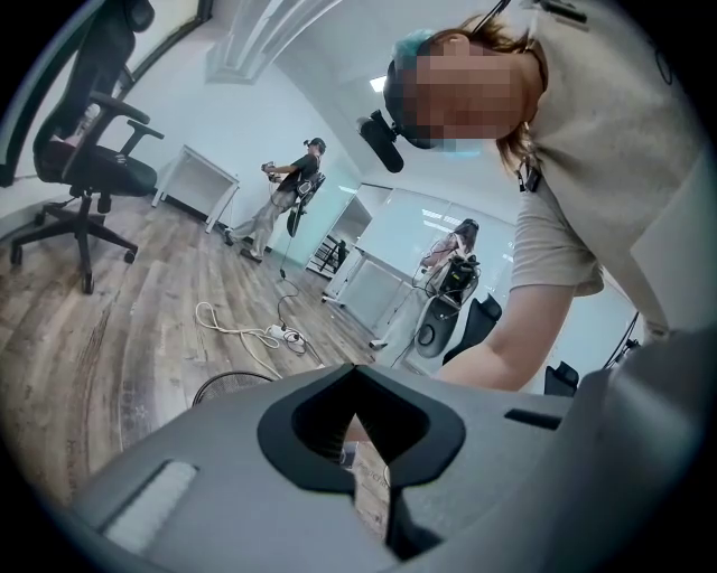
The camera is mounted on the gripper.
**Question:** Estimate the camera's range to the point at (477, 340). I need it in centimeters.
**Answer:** Maybe 134.4 centimeters.

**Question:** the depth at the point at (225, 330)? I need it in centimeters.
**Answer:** Close to 67.9 centimeters.

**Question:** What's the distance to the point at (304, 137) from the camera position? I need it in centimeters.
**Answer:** It's about 225.8 centimeters away.

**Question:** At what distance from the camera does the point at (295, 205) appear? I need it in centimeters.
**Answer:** Roughly 201.0 centimeters from the viewpoint.

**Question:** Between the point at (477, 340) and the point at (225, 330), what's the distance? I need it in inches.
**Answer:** It's about 75.5 inches.

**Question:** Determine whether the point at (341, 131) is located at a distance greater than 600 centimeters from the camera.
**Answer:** No.

